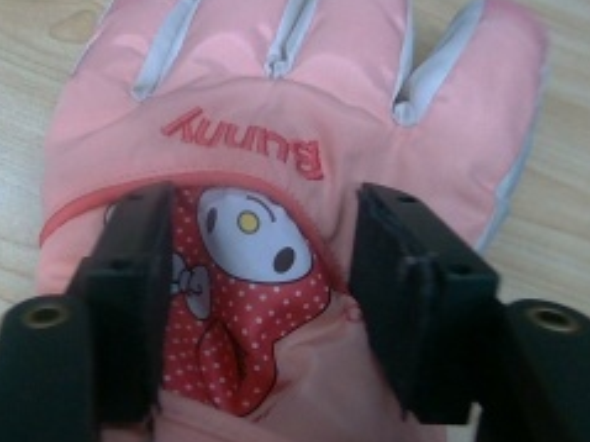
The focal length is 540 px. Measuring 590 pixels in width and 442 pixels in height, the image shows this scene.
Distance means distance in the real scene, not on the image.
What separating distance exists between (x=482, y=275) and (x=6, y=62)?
136mm

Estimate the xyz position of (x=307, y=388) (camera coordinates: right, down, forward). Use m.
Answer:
(0.002, 0.026, 0.085)

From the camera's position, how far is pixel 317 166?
3.92 inches

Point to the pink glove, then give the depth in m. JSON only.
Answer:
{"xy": [282, 144], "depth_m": 0.099}

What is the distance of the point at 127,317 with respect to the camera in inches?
2.70

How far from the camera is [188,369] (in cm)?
8.5

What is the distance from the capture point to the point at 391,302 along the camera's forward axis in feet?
0.28

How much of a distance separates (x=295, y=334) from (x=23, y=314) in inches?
1.69

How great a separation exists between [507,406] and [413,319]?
0.01 metres

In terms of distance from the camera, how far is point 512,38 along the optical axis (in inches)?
4.95

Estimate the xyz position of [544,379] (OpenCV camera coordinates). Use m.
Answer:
(0.026, 0.017, 0.061)

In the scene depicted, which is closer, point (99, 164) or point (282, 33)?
point (99, 164)

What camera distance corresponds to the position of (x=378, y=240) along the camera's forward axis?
0.287ft

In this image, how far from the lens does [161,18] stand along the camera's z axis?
119 millimetres

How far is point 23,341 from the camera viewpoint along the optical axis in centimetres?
5.8

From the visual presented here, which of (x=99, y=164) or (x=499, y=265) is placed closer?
(x=99, y=164)

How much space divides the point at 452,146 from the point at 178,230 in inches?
2.15

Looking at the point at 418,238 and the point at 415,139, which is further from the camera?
the point at 415,139
